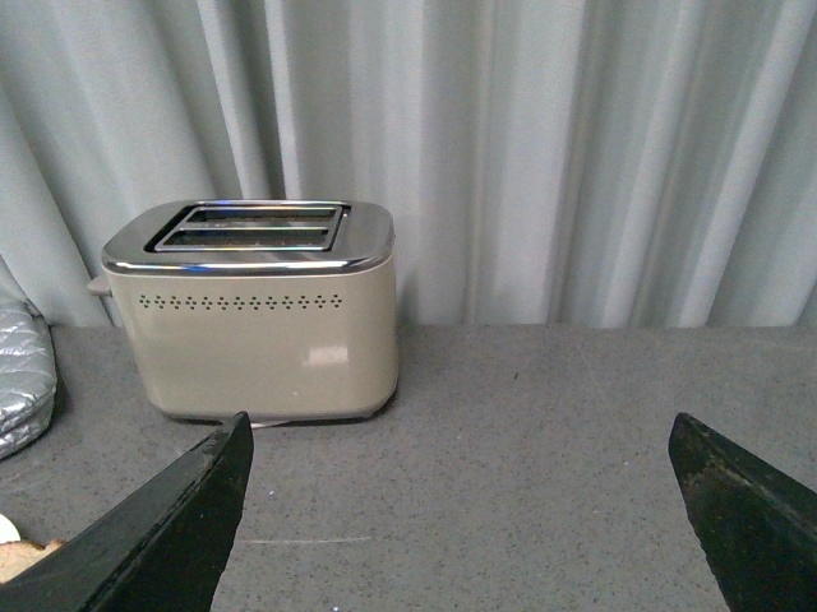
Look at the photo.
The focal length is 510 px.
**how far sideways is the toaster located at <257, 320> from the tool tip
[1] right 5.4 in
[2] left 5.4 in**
[2] left 5.4 in

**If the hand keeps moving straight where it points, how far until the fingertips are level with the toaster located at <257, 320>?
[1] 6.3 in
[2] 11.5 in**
[2] 11.5 in

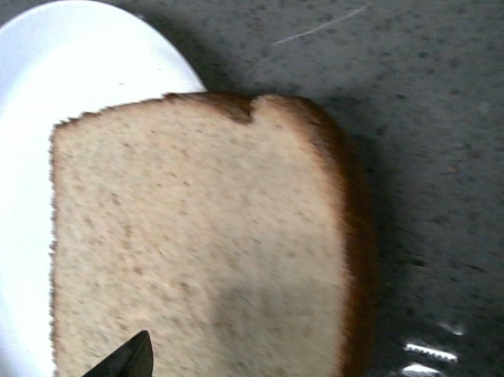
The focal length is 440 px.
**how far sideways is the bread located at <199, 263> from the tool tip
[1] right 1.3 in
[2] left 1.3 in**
[2] left 1.3 in

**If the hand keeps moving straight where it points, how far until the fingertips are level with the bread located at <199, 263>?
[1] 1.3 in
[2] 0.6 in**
[1] 1.3 in

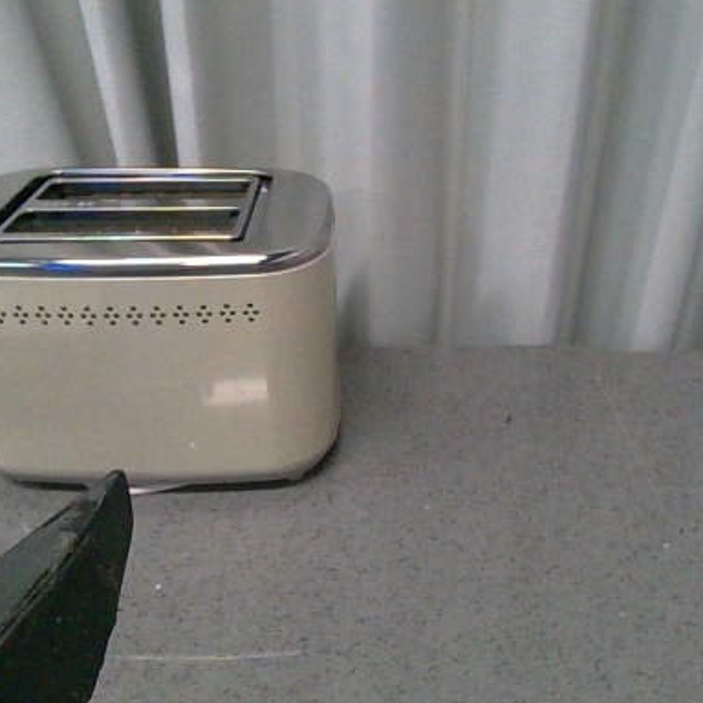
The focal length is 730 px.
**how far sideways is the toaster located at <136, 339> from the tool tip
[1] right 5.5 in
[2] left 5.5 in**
[2] left 5.5 in

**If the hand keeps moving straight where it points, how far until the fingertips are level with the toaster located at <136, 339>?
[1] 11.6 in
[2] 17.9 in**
[1] 11.6 in

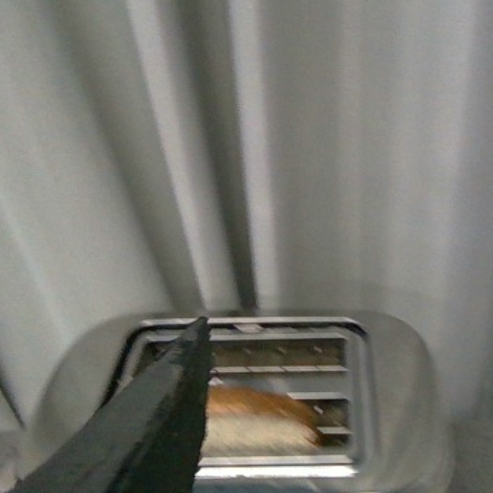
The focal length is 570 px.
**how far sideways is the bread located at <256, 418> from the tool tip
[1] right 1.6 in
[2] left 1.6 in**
[2] left 1.6 in

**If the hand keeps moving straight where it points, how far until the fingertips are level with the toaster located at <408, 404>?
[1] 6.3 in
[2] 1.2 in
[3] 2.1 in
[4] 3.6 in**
[1] 6.3 in

